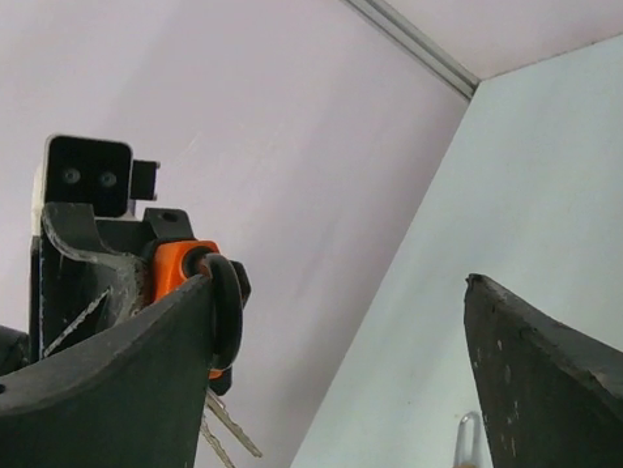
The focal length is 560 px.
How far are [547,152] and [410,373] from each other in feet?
1.012

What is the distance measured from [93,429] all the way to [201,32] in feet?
2.600

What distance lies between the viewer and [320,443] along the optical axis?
2.479 feet

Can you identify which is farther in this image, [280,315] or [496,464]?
[280,315]

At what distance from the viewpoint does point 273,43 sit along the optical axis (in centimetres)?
83.2

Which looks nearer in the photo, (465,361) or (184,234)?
(184,234)

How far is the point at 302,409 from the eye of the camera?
2.835 feet

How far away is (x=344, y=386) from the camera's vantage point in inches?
30.64

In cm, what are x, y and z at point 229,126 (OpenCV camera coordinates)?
(-11.7, -15.5, 81.3)

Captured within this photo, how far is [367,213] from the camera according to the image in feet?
2.940

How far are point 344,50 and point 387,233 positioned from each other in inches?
11.69

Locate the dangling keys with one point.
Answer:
(223, 416)

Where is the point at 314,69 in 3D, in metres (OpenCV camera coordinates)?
(0.005, -0.251, 0.856)

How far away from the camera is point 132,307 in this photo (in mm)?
175

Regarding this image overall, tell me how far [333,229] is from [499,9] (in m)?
0.392

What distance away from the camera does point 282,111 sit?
2.760 ft

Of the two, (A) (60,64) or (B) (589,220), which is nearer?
(B) (589,220)

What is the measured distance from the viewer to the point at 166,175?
2.573 feet
